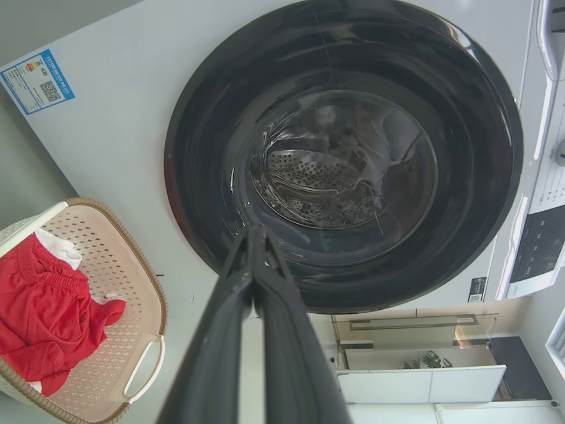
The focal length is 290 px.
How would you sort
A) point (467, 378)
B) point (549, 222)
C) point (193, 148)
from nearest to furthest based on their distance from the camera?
point (193, 148)
point (549, 222)
point (467, 378)

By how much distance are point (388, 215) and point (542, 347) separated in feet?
12.875

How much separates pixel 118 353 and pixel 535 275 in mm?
775

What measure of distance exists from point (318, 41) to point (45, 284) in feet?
1.626

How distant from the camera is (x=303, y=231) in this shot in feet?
1.808

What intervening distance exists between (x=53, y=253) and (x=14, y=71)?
0.907ft

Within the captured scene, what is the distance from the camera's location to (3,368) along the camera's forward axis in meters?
0.241

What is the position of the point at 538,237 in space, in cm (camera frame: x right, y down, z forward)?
(42.4, 4.2, 49.9)

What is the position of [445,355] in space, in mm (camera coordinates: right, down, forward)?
(1942, 1718, 3464)

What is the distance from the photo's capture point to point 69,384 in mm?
403

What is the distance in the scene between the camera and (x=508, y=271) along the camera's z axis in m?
0.536

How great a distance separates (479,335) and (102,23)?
438.9 cm

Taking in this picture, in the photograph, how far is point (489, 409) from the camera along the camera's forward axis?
10.319 feet

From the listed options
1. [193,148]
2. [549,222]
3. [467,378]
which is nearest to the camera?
[193,148]

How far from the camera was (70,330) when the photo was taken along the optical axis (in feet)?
1.270

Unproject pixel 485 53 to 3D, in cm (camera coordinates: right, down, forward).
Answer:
(20.3, -15.9, 30.5)

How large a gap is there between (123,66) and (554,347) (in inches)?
168.06

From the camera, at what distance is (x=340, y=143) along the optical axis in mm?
459

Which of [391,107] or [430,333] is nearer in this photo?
[391,107]

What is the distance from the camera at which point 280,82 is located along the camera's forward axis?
1.210 ft

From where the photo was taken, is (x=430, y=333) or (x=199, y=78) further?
(x=430, y=333)

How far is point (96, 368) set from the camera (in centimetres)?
42.9

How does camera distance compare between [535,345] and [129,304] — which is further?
[535,345]
